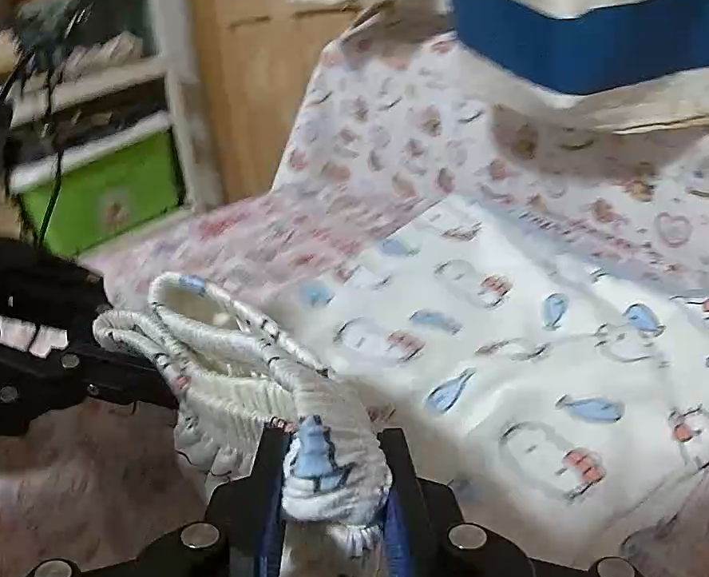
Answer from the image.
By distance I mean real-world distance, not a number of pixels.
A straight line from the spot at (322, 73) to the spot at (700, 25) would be 0.504 meters long.
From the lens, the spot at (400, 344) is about 0.279 meters away.
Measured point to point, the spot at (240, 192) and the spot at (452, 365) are 1.312 meters apart.
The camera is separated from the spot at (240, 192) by 1.461 meters.
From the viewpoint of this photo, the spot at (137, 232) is 1.259 meters away.
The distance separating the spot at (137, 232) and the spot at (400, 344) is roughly 1.176 meters.
